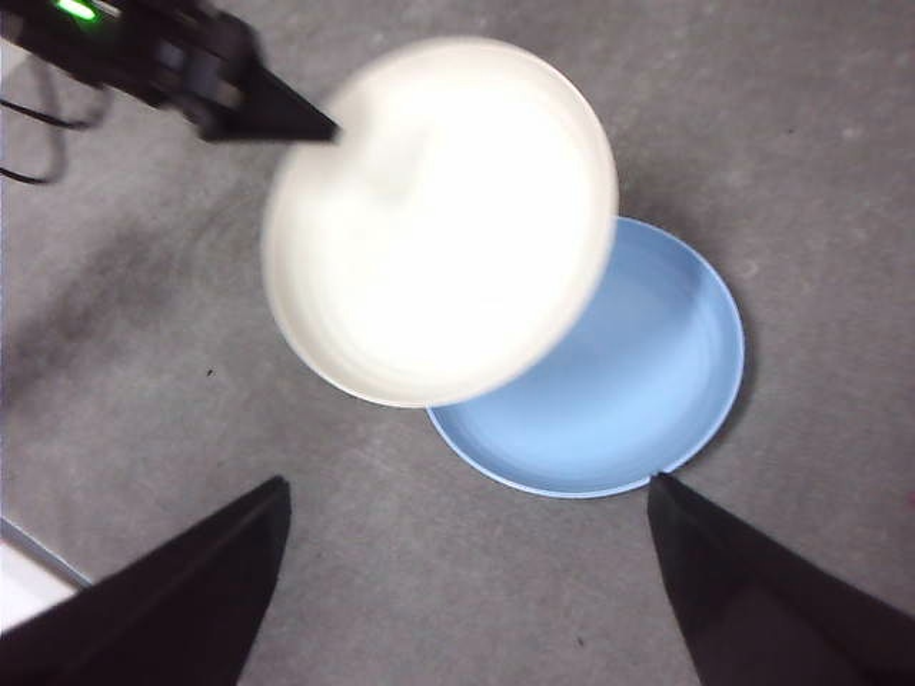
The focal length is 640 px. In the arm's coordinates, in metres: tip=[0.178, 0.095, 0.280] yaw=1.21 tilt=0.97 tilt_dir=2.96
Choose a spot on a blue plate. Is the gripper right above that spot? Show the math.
Blue plate: pixel (629, 388)
Spot straight below the gripper: (588, 664)
Error right in the picture ≈ 0.040 m
Error up in the picture ≈ 0.153 m
Picture right, in the arm's axes = (cos(yaw), sin(yaw)) = (cos(1.21), sin(1.21)) = (0.353, 0.936)
Picture up, in the arm's axes = (-sin(yaw), cos(yaw)) = (-0.936, 0.353)
Move = error right × picture right + error up × picture up = 0.040 × (0.353, 0.936) + 0.153 × (-0.936, 0.353) = (-0.129, 0.091) m
New position = tip + move = (0.178, 0.095) + (-0.129, 0.091) = (0.049, 0.186) m
Length of the move = √((-0.129)² + 0.091²) = 0.158 m
Lined up (within 0.02 m)? 0.158 ≥ 0.02, so no
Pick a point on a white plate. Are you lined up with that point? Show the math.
White plate: pixel (445, 220)
Spot straight below the gripper: (588, 664)
Error right in the picture ≈ -0.050 m
Error up in the picture ≈ 0.208 m
Picture right, in the arm's axes = (cos(yaw), sin(yaw)) = (cos(1.21), sin(1.21)) = (0.353, 0.936)
Picture up, in the arm's axes = (-sin(yaw), cos(yaw)) = (-0.936, 0.353)
Move = error right × picture right + error up × picture up = -0.050 × (0.353, 0.936) + 0.208 × (-0.936, 0.353) = (-0.212, 0.027) m
New position = tip + move = (0.178, 0.095) + (-0.212, 0.027) = (-0.034, 0.122) m
Length of the move = √((-0.212)² + 0.027²) = 0.214 m
Lined up (within 0.02 m)? 0.214 ≥ 0.02, so no
